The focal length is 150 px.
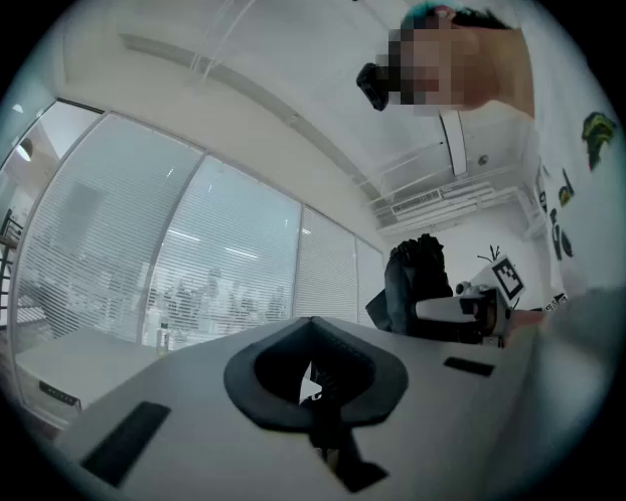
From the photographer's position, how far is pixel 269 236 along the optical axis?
1.312 m

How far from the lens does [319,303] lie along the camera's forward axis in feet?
4.964

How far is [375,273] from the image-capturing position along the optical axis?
2591 millimetres

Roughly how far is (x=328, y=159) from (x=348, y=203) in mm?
899

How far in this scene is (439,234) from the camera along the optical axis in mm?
2714

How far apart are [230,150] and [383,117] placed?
2132 millimetres

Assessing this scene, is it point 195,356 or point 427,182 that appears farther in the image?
point 427,182

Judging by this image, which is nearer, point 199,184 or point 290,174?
point 199,184

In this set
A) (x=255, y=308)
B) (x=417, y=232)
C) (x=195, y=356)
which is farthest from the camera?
(x=417, y=232)

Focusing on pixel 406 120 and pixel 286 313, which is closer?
pixel 286 313

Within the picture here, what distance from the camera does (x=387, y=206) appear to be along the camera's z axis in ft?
10.075

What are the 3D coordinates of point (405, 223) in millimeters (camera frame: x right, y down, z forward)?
(1889, -548, 2819)

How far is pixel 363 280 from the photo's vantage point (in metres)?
2.242

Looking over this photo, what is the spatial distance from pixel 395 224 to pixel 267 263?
9.253ft

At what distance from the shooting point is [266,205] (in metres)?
1.364

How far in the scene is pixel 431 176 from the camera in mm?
2258

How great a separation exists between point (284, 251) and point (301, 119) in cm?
206.2

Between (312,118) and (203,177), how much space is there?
6.075 feet

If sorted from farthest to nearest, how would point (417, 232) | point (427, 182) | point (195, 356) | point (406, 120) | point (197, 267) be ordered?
point (417, 232) > point (427, 182) > point (406, 120) > point (197, 267) > point (195, 356)

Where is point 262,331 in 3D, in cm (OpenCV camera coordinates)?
(-3.1, 5.0, 8.4)

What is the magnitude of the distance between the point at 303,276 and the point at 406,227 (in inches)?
102.71

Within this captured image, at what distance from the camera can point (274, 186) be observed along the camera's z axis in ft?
4.878

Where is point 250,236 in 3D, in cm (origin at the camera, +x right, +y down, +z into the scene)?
(-51.3, -11.1, 118.4)
